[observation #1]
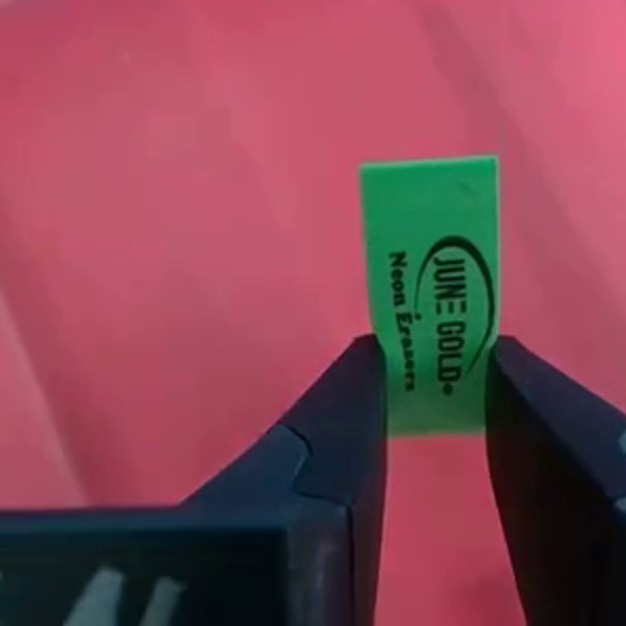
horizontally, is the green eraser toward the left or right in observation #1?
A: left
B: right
B: right
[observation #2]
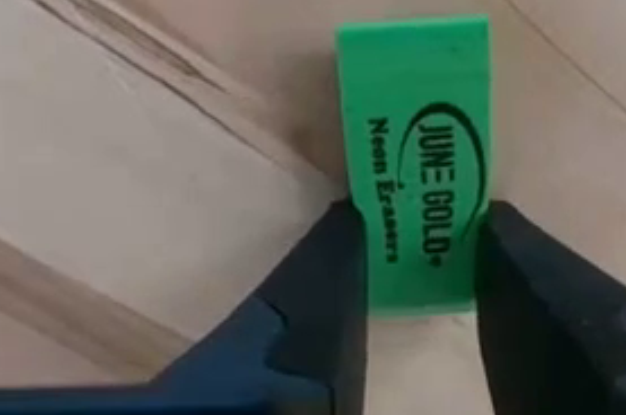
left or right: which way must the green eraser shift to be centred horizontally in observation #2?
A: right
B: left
B: left
